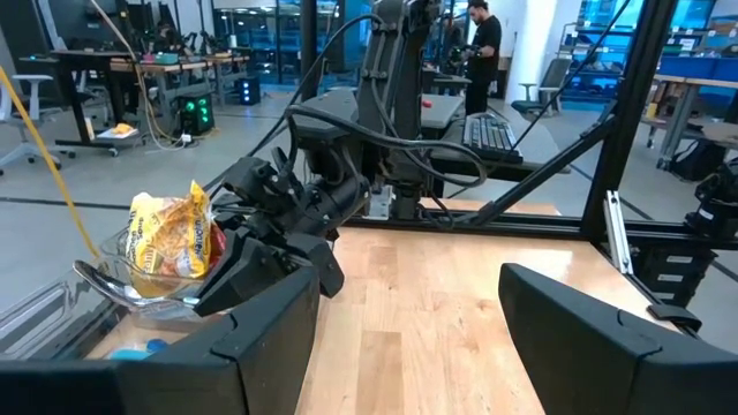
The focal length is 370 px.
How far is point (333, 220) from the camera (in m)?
0.381
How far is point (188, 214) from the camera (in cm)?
43.8
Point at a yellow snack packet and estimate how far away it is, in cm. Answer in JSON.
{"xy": [167, 240], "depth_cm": 42.6}
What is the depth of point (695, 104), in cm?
378.3
